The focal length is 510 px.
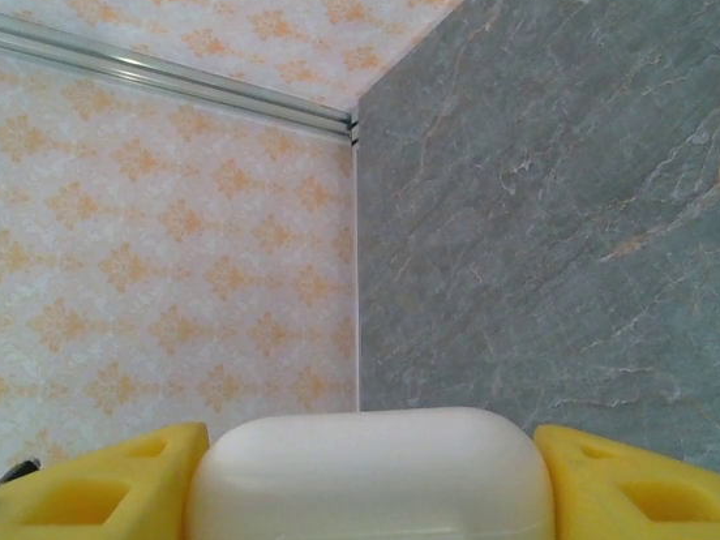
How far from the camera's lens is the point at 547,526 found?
75mm

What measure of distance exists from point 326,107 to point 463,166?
343 millimetres

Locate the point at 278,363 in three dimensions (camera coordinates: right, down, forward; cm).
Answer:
(-11.1, 12.7, 70.3)

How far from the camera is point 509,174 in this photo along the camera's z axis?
45.7 centimetres

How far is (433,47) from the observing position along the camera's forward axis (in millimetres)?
580

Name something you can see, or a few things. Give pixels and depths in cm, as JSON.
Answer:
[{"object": "white charging case", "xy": [369, 491], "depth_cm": 7.2}]

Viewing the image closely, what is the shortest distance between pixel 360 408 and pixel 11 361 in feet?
1.300

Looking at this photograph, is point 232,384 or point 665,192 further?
point 232,384

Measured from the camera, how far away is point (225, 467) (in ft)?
0.249

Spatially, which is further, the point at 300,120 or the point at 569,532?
the point at 300,120

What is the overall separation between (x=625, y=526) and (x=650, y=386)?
313 millimetres

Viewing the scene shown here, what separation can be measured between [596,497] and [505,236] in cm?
40.5

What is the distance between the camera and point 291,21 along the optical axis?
599mm

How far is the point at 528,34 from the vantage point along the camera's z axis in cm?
44.9

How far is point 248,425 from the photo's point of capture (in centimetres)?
8.3

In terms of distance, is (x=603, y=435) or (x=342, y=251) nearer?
(x=603, y=435)

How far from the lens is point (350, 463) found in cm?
7.4

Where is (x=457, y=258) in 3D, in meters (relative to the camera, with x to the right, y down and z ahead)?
(0.098, -0.011, 0.510)
